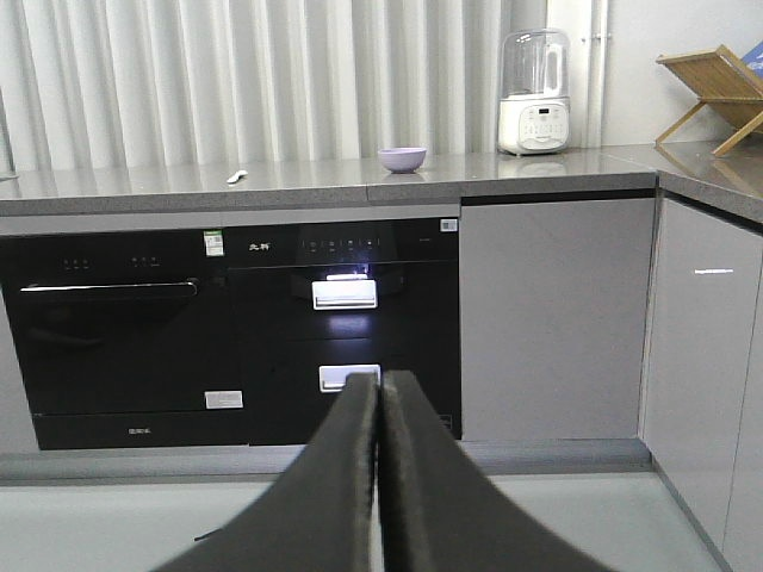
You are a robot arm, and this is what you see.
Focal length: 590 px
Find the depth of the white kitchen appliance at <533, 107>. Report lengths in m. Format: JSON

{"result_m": 1.737}

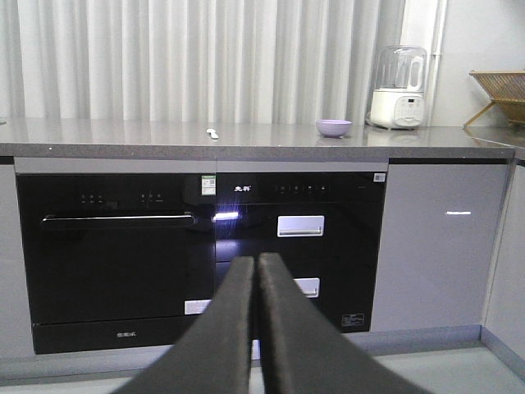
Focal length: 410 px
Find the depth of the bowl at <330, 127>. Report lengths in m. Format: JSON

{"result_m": 1.467}

